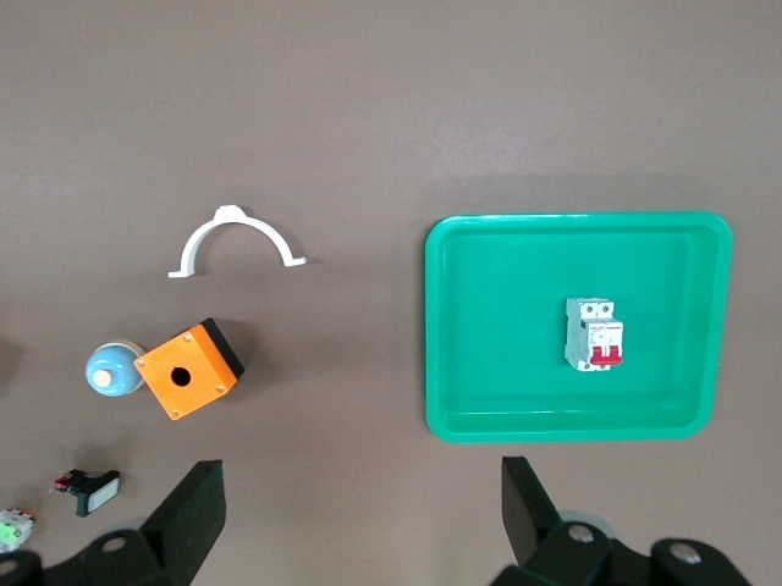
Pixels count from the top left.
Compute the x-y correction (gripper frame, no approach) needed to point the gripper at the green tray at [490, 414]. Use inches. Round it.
5 in to the right, 5 in down.
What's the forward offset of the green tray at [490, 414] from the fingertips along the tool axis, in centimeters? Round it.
39 cm forward.
